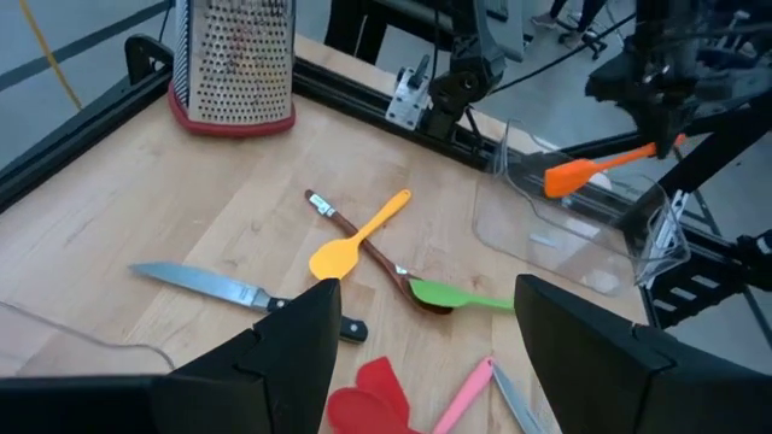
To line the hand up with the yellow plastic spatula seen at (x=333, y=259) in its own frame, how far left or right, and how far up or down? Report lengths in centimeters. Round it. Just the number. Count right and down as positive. (-7, 12)
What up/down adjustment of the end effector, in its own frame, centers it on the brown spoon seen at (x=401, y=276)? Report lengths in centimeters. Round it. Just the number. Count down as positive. 15
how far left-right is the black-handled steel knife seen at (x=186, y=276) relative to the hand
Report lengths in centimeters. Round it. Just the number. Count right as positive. -20
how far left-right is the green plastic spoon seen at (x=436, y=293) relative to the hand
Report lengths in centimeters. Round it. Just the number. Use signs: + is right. 4
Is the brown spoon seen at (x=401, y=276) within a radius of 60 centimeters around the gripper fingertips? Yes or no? Yes.
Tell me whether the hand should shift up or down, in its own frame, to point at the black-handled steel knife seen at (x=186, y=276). down
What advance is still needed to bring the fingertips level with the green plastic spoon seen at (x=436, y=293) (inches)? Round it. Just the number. 11
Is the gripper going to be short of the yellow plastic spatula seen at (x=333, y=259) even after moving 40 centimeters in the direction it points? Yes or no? No.
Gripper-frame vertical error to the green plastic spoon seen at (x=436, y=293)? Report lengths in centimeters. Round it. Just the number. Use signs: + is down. 16
